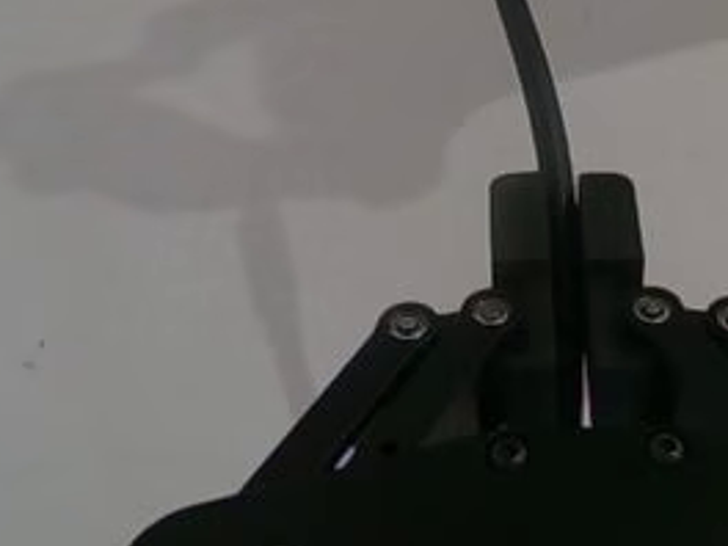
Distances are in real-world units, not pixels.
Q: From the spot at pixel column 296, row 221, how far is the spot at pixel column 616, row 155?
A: approximately 9.5 centimetres
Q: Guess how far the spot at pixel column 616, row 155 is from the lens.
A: approximately 31.1 centimetres
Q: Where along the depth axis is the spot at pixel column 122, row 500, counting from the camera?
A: approximately 28.1 centimetres
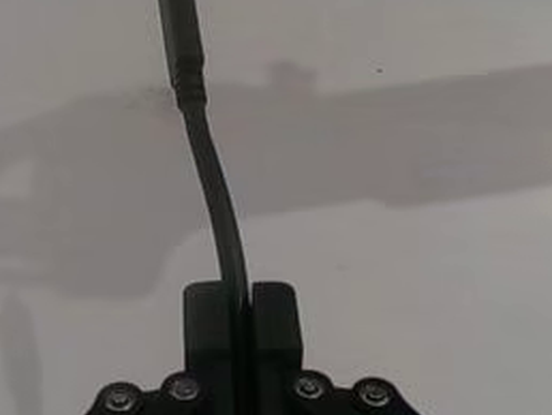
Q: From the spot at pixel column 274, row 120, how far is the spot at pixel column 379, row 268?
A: approximately 9.0 centimetres
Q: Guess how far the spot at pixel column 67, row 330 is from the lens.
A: approximately 30.0 centimetres
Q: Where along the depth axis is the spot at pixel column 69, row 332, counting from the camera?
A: approximately 29.9 centimetres
